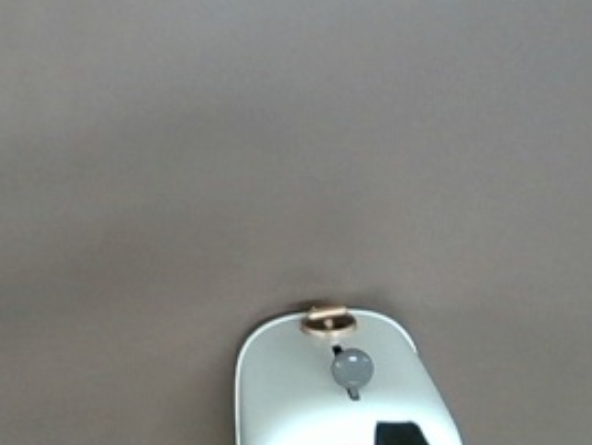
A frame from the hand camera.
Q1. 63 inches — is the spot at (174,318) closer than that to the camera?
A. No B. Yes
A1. B.

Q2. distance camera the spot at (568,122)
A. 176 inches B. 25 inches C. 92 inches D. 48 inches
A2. B.

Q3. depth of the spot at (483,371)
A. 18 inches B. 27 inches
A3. B.

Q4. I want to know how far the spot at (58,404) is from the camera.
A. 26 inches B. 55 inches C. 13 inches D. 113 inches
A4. A.

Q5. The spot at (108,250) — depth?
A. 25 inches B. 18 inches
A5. A.

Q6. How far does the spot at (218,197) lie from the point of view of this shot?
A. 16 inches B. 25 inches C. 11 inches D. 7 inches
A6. B.

